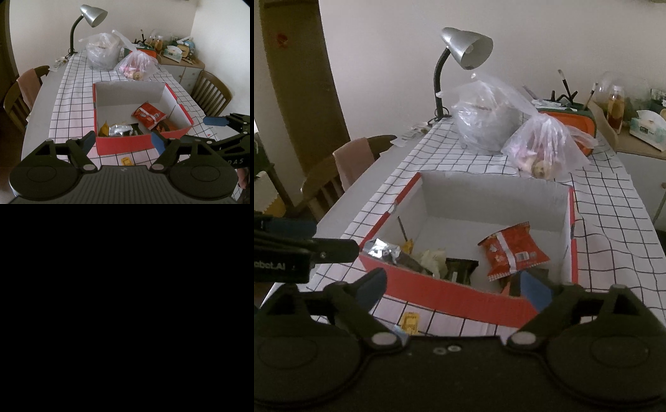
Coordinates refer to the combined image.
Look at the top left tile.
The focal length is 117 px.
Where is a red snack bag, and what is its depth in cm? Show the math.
Location: (148, 115)
Edges: (138, 106), (158, 122)
Size in pixels = √((158 - 138)² + (122 - 106)²) = 26 px
Physical size ≈ 9.2 cm
Depth = focal length · physical size / size in pixels = 117 · 9.2 / 26 = 41.4 cm
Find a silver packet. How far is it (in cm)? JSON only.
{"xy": [120, 130], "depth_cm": 22.9}
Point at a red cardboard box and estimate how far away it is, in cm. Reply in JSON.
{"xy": [125, 143], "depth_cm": 27.0}
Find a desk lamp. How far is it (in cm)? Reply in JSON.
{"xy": [92, 16], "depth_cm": 50.6}
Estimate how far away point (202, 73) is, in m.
0.959
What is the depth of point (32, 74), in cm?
55.8
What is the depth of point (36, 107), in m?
0.402
